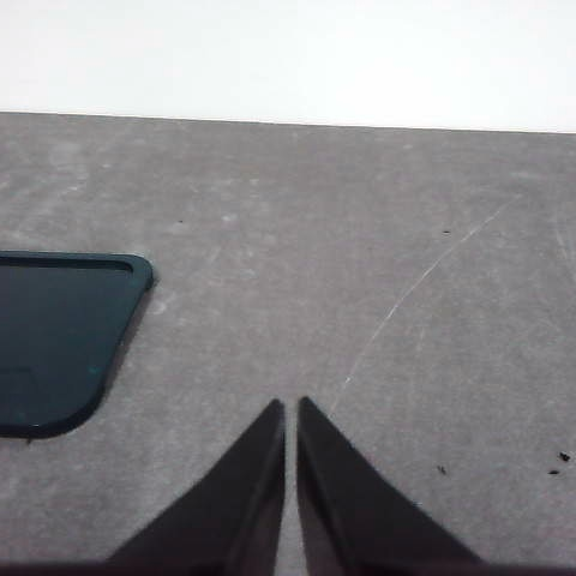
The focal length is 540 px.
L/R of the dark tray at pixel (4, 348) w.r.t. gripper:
Left
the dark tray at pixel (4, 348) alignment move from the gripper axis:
0.161 m left; 0.072 m down
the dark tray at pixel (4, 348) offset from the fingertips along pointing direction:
0.170 m
